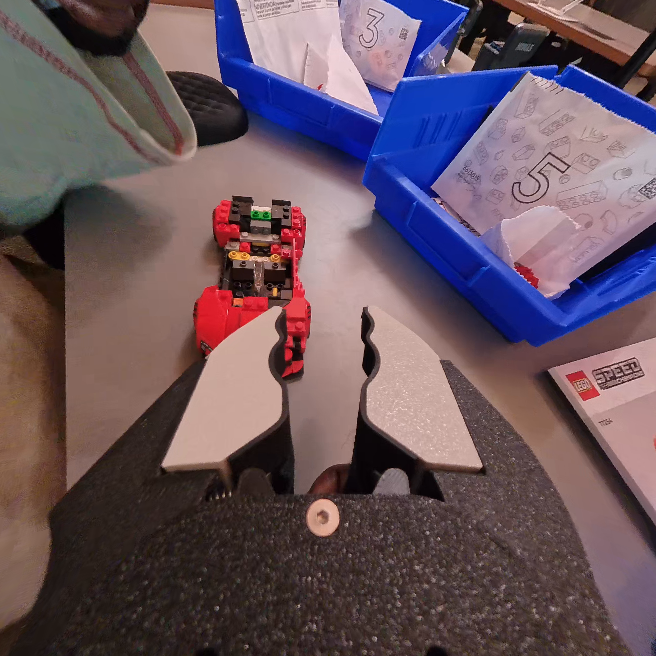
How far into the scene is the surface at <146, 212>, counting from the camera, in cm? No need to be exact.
24

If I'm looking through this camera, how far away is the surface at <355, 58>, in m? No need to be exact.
0.42

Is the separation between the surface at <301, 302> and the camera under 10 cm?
No

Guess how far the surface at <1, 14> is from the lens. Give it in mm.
121

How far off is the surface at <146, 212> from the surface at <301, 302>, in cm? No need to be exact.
17

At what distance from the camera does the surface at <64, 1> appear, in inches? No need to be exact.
5

